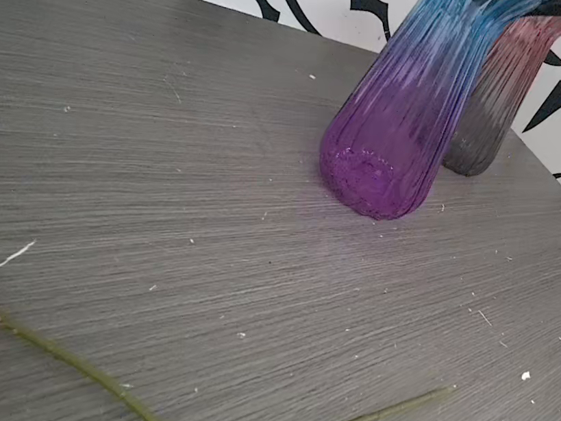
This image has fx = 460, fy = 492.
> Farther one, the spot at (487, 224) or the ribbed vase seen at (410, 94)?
spot at (487, 224)
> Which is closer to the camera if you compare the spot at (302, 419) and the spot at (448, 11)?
spot at (302, 419)
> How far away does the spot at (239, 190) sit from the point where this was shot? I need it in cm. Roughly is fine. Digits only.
38
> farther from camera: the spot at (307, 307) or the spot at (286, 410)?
spot at (307, 307)
